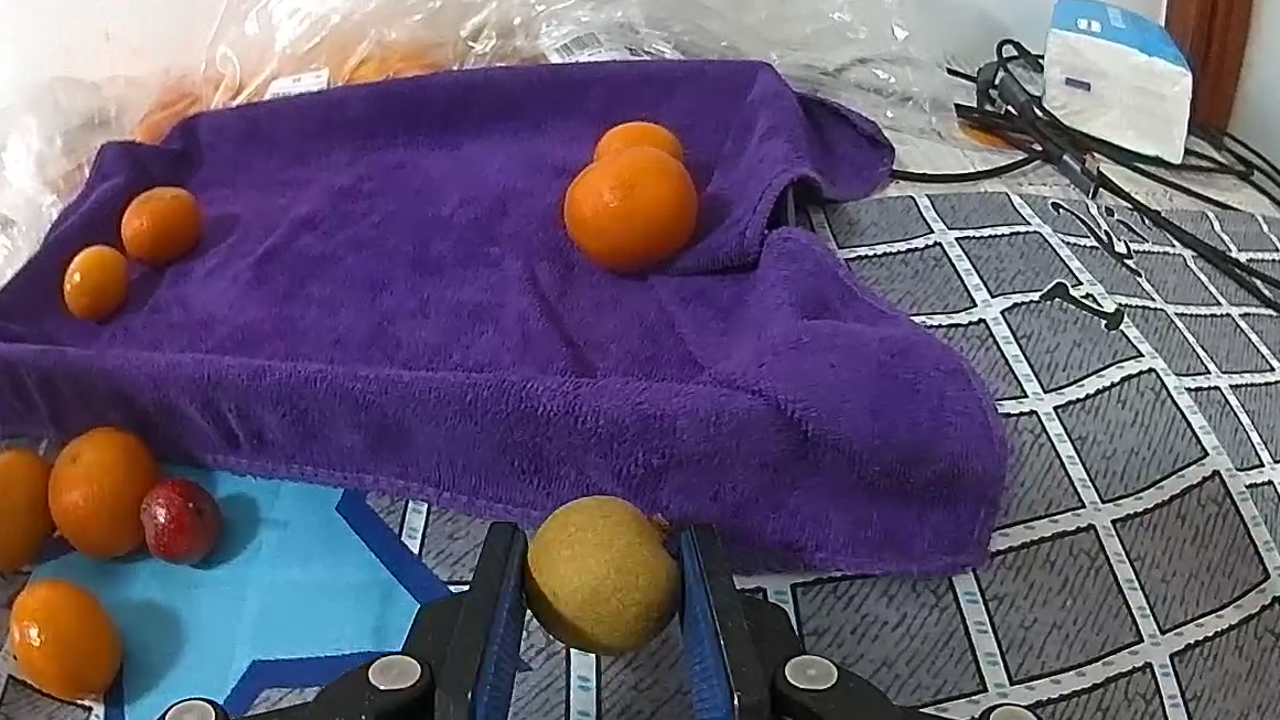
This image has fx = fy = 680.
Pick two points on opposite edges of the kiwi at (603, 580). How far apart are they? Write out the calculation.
Real size ≈ 2.7 cm
Edge pixels: (603, 496), (603, 654)
Size in the image = 654 - 496 = 158 px
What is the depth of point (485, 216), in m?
0.254
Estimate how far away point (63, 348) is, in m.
0.173
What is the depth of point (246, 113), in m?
0.322
